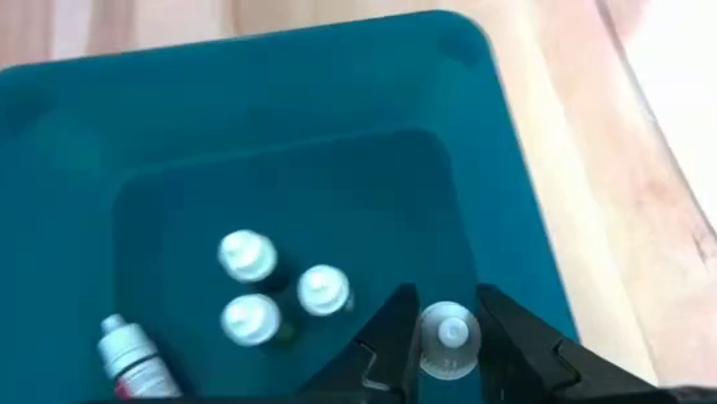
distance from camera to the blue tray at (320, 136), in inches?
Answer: 8.5in.
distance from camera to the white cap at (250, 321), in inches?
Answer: 5.8in.
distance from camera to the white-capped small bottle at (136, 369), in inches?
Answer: 6.5in.
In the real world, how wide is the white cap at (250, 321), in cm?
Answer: 1.9cm.
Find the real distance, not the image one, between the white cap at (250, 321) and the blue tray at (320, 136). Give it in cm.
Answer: 10.5cm.
